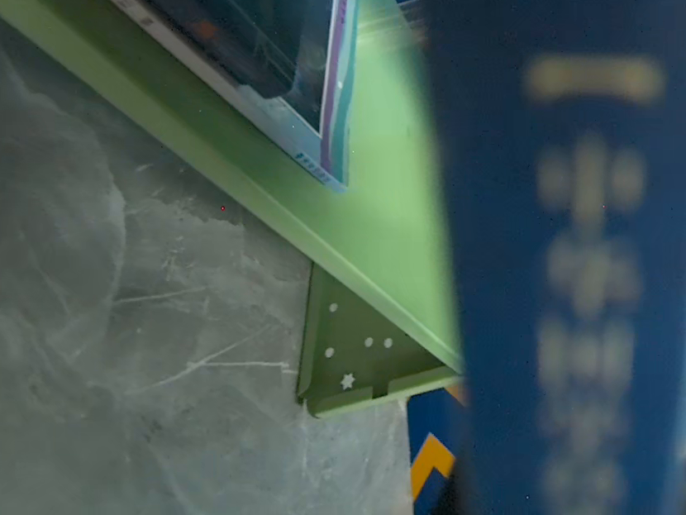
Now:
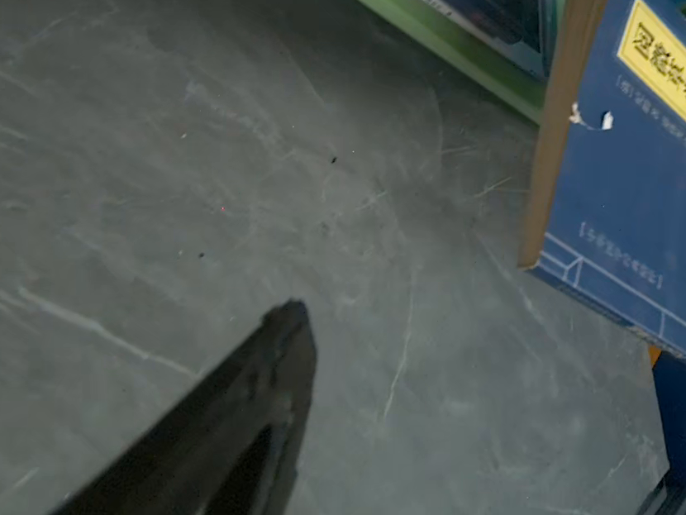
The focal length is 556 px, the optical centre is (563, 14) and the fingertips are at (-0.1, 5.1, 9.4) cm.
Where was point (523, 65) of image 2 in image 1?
[286, 144]
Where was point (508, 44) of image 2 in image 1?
[261, 98]
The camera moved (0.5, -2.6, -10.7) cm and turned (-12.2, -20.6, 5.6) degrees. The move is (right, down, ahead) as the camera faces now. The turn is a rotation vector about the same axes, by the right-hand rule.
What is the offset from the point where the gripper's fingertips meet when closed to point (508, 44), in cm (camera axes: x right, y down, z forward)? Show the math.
Match in image 1: (261, 98)
Lens distortion: small
Without the rotation = (261, 98) rotated by (12.2, 20.6, -5.6) degrees = (491, -8)
Parallax in y = -8 - 44 = -52 px
Pixels from centre = -8 - 14 = -22 px
Depth = (focal length * move down - pixels from centre * move ahead) / parallax = (556 * (-2.6) - (-22) * (-10.7)) / (-52) = (-1445.6 - 235.4) / (-52) = -1681 / (-52) = 32.3 cm
Right of the camera = (x - centre x) * depth / focal length = (508 - 563) * 32.3 / 556 = -3.2 cm
Down from the camera = (y - centre y) * depth / focal length = (44 - 14) * 32.3 / 556 = 1.7 cm
From the fingertips = (right, down, depth) - fingertips = (-3.2, 1.7, 32.3) - (-0.1, 5.1, 9.4) = (-3.1, -3.4, 22.9) cm
If I closed now, would that point be between the fingertips? no
